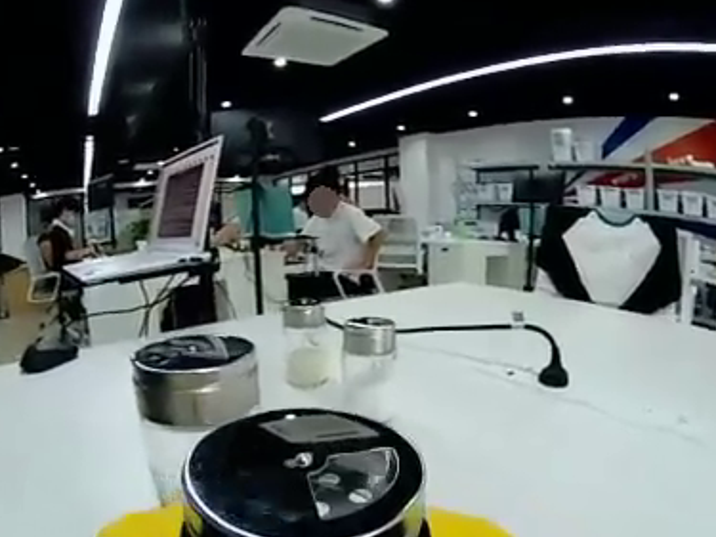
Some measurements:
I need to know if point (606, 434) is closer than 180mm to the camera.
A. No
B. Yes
A.
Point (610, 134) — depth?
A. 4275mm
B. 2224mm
A.
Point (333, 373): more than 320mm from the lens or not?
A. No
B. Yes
B.
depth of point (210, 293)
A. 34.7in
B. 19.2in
A.
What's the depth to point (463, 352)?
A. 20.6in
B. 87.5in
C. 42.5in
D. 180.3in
A.
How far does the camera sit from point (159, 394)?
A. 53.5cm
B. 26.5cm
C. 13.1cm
C.
